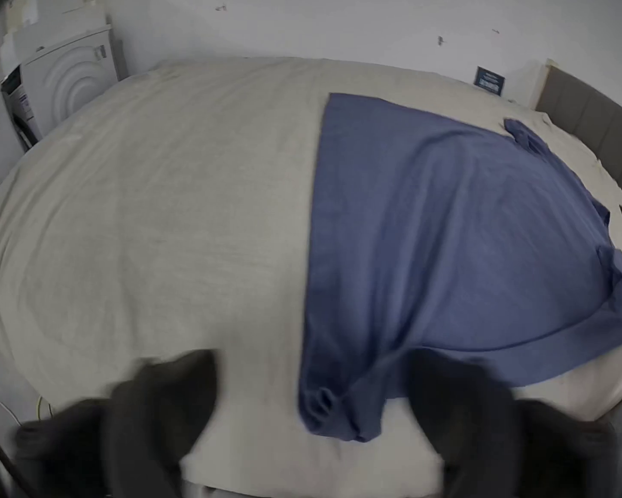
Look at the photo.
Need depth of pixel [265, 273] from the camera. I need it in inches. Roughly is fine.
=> 7 in
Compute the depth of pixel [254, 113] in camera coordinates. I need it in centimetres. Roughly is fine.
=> 34 cm
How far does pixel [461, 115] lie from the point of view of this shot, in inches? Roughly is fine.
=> 17 in
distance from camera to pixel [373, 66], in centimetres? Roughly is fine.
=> 71 cm
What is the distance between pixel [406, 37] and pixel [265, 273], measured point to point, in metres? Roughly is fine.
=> 1.16 m
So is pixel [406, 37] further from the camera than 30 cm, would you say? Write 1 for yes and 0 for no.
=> 1
